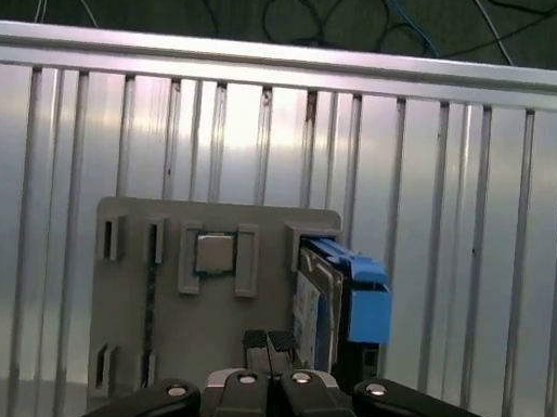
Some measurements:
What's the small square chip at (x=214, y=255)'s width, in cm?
The small square chip at (x=214, y=255): about 3.1 cm.
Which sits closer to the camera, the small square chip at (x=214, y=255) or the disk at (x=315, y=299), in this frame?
The disk, I think.
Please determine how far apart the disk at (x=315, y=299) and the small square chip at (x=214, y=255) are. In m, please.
approx 0.110 m
